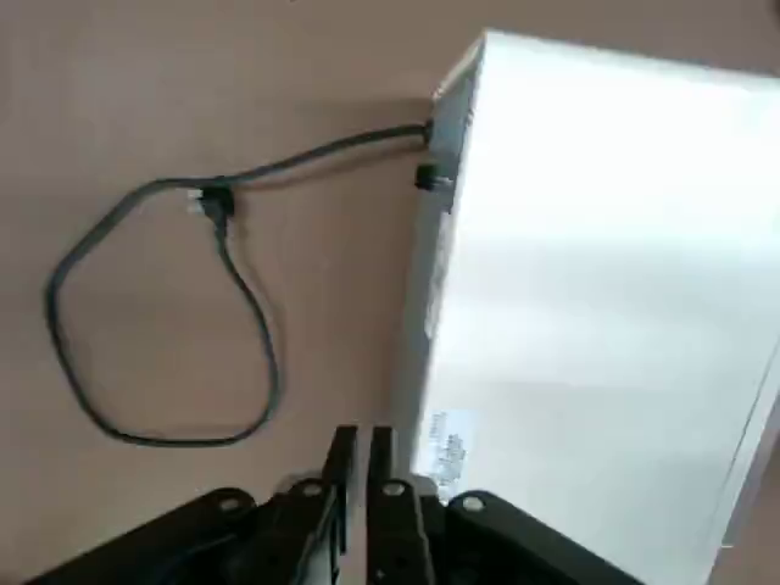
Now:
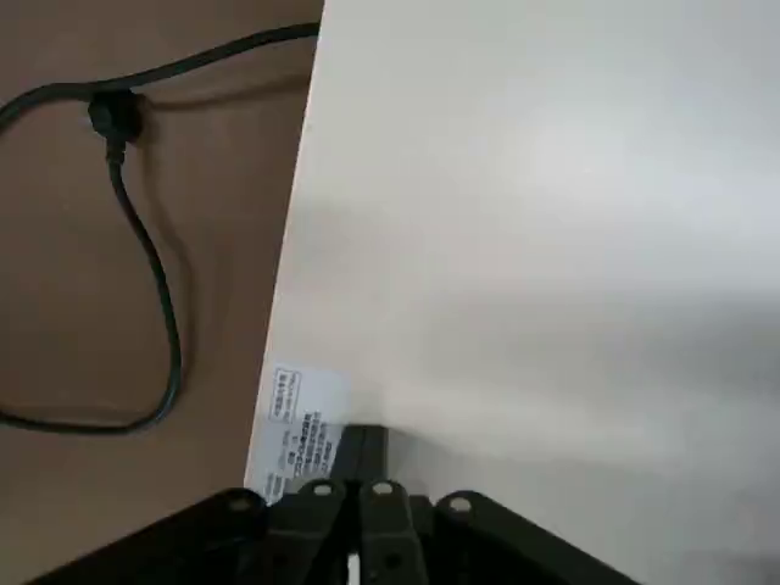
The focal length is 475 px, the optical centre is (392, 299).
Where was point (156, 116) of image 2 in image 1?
[244, 195]
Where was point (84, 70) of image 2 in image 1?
[189, 164]
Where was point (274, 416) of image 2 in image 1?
[432, 446]
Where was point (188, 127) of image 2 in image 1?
[275, 204]
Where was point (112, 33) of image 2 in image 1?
[212, 134]
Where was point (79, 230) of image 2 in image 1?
[187, 289]
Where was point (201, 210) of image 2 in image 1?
[287, 268]
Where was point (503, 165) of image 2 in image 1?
[566, 296]
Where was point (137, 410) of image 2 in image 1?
[238, 426]
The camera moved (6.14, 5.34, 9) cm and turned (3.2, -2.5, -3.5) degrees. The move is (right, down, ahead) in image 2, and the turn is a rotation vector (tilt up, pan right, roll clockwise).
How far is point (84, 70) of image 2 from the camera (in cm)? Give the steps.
Same point in image 1: (189, 164)
Lens distortion: small
With the camera's turn undone = (189, 164) rotated by (-3.2, 2.5, 3.5) degrees = (223, 183)
Disparity in x = 223 - 84 = 139 px
Pixels from centre = 223 - 392 = -169 px
Depth = (focal length × move right - pixels from centre × move ahead) / disparity = (475 × 6.14 - (-169) × 9) / 139 = (2916.5 - (-1521)) / 139 = 4437.5 / 139 = 31.9 cm
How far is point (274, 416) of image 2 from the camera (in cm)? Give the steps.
Same point in image 1: (432, 446)
Lens distortion: small
With the camera's turn undone = (432, 446) rotated by (-3.2, 2.5, 3.5) degrees = (444, 479)
Disparity in x = 444 - 274 = 170 px
Pixels from centre = 444 - 392 = 52 px
Depth = (focal length × move right - pixels from centre × move ahead) / disparity = (475 × 6.14 - 52 × 9) / 170 = (2916.5 - 468) / 170 = 2448.5 / 170 = 14.4 cm
